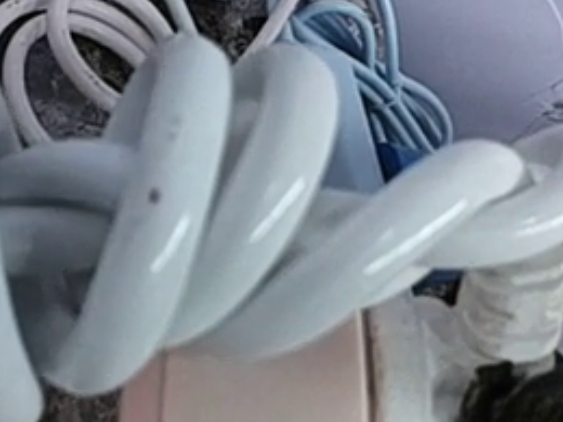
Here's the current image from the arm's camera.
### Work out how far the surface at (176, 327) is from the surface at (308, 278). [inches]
0.5in

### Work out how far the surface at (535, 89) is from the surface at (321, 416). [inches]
20.8in

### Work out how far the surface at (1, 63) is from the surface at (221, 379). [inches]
6.7in

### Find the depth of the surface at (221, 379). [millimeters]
78mm

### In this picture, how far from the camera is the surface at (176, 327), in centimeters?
6.8cm

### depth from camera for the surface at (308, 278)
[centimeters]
6.7cm

